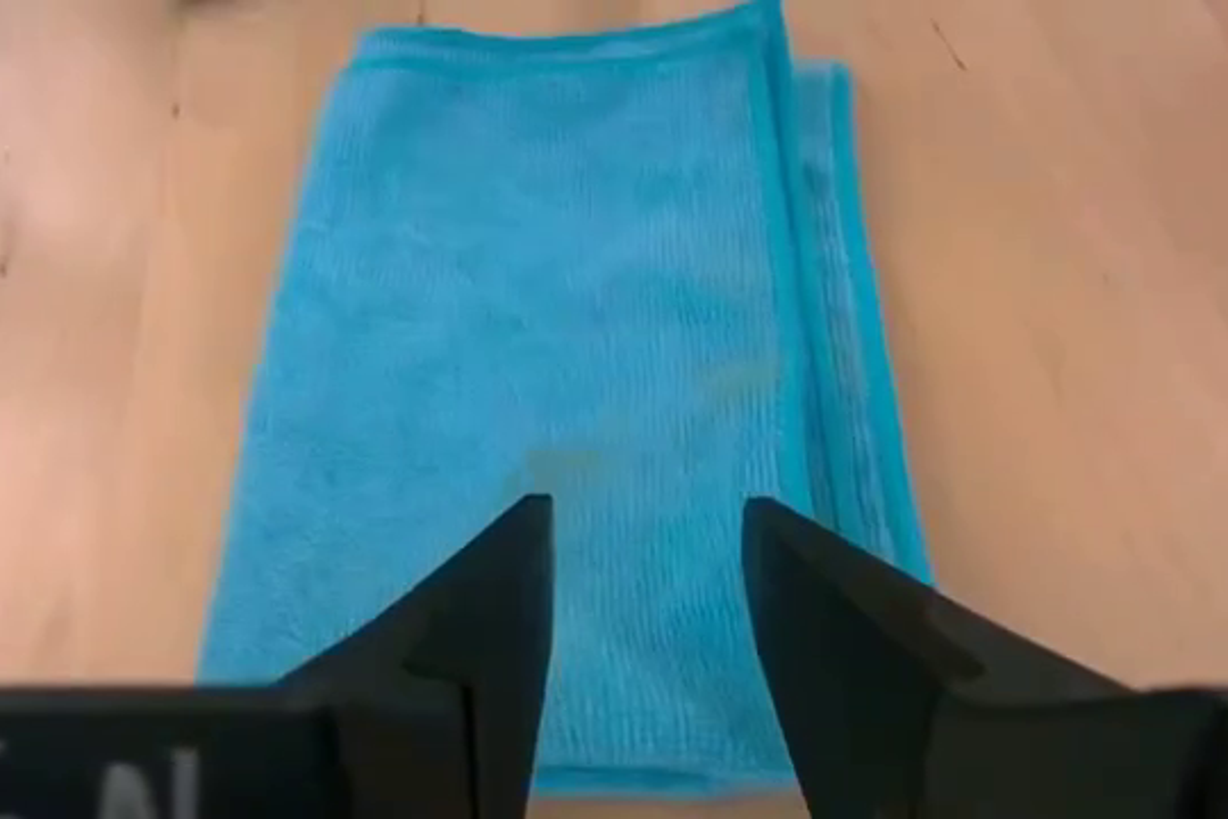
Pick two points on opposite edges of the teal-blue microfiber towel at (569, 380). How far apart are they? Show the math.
Actual size ≈ 15.7 cm
Endpoints: (272, 324), (902, 443)
Size in the image = √((902 - 272)² + (443 - 324)²) = 641 px
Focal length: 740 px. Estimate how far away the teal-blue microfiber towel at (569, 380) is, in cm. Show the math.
Depth = focal length × actual size / size in the image = 740 × 15.7 / 641 = 18.1 cm
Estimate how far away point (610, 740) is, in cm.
13.8
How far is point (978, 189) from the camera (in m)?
0.197
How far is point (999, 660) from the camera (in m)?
0.060
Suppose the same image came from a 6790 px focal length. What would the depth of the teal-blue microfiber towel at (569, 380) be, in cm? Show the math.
Depth = focal length × actual size / size in the image = 6790 × 15.7 / 641 = 166.3 cm
